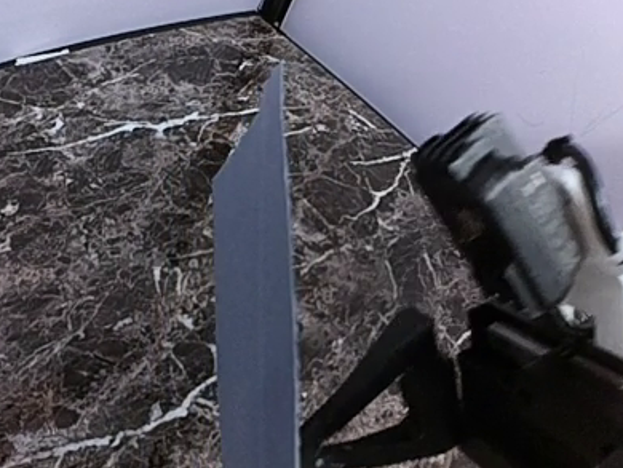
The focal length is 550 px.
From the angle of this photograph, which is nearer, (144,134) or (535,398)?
(535,398)

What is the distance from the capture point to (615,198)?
1.938 feet

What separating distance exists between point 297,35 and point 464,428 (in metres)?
0.713

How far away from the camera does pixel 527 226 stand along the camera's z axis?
13.2 cm

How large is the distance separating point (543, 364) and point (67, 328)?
11.81 inches

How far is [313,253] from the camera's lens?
1.575 ft

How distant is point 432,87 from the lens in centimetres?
70.2

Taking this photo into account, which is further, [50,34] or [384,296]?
[50,34]

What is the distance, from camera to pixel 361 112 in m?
0.663

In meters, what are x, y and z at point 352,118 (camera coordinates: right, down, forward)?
(0.049, -0.137, 0.645)

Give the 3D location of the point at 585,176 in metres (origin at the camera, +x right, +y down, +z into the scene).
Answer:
(0.074, -0.016, 0.135)

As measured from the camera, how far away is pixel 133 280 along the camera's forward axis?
0.388 metres

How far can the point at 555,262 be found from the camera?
0.137 metres

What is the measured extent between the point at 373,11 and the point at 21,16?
1.492 ft

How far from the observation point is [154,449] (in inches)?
12.44

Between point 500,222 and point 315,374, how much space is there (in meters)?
0.296

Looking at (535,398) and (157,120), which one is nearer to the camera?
(535,398)

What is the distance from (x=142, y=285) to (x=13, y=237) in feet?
0.348

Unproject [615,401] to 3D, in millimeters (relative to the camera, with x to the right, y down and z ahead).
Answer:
(87, 47, 135)

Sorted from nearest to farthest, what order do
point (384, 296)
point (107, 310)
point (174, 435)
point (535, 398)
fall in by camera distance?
point (535, 398) → point (174, 435) → point (107, 310) → point (384, 296)

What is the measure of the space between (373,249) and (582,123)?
31.0 cm

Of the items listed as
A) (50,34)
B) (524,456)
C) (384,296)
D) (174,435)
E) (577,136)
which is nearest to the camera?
(524,456)

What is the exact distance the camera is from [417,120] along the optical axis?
0.738m
